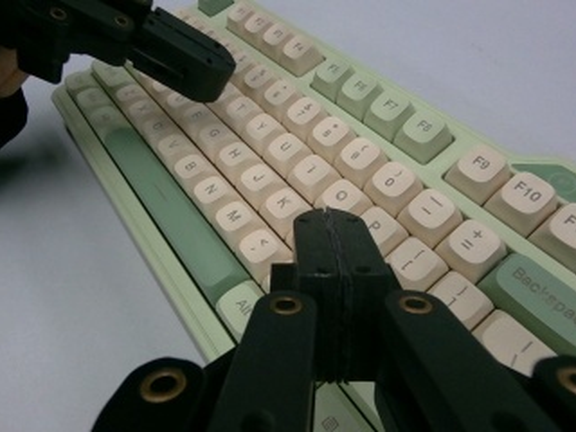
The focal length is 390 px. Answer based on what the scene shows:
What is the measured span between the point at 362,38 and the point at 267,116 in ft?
0.370

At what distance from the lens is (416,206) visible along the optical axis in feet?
0.483

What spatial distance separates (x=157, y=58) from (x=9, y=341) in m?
0.143

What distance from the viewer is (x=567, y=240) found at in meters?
0.127

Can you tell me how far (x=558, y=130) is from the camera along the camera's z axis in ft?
0.623

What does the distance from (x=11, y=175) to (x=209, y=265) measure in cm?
17.4

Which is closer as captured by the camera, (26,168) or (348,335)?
(348,335)

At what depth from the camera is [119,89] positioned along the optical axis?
23.1 centimetres

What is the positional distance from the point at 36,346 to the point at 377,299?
0.168 m

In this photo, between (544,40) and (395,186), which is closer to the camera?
(395,186)

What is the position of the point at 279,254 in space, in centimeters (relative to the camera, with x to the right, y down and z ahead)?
(-0.3, 1.5, 14.8)

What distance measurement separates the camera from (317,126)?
7.06 inches

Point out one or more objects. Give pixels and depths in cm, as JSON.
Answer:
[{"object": "space bar", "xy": [166, 211], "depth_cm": 17.0}]

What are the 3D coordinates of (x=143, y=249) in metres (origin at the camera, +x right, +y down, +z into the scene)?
(-0.062, 0.014, 0.167)

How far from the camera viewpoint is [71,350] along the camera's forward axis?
0.168 m

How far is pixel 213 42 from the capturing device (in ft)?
0.543

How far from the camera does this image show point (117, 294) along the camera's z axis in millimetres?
179

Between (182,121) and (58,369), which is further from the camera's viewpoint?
(182,121)
